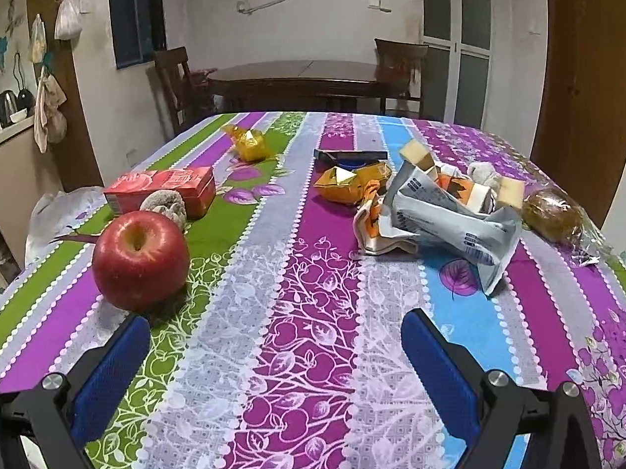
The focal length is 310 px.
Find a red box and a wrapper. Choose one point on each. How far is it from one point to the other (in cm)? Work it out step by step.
Red box: at (125, 196), depth ≈ 32.8 cm
Wrapper: at (247, 140), depth ≈ 45.1 cm
Difference across the image ≈ 16.6 cm
Depth difference = 45.1 − 32.8 = 12.3 cm
Distance = √(difference across the image² + depth difference²) = √(16.6² + 12.3²) = 20.7 cm
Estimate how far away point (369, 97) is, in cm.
119.9
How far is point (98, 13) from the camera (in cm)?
115.5
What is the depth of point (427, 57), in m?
1.96
